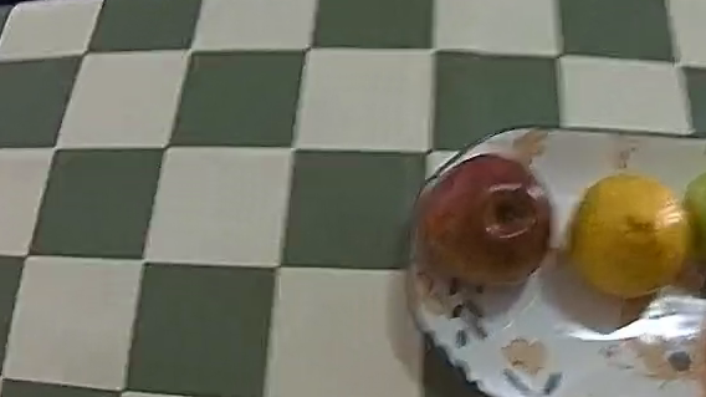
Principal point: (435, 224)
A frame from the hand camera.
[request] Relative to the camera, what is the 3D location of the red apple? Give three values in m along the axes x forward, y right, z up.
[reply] 0.349, 0.018, 0.011
